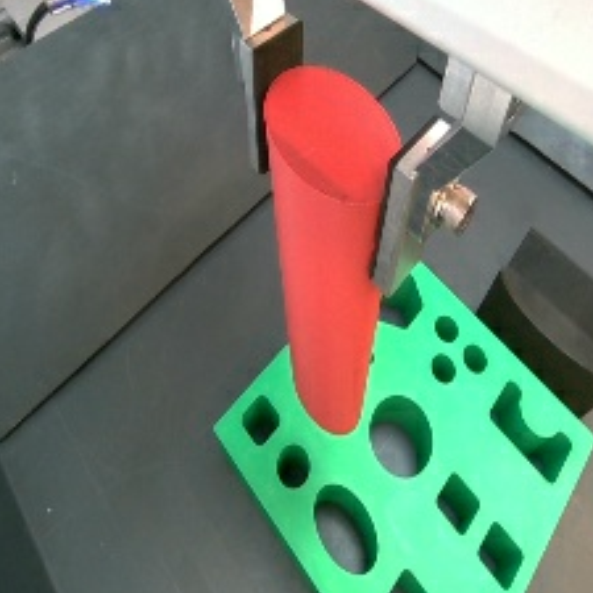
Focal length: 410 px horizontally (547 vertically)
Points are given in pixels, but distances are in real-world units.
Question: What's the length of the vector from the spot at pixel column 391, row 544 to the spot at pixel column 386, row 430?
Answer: 9.3 centimetres

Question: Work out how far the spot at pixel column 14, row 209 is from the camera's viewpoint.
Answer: 36.4 centimetres

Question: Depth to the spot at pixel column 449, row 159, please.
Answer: 10.5 centimetres

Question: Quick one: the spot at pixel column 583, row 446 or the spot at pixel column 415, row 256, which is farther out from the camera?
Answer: the spot at pixel column 583, row 446

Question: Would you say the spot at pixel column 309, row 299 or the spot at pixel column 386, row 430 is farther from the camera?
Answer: the spot at pixel column 386, row 430

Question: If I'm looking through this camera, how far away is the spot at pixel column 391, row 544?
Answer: 30.6 centimetres

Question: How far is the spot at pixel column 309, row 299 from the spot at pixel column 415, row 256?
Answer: 4.3 centimetres

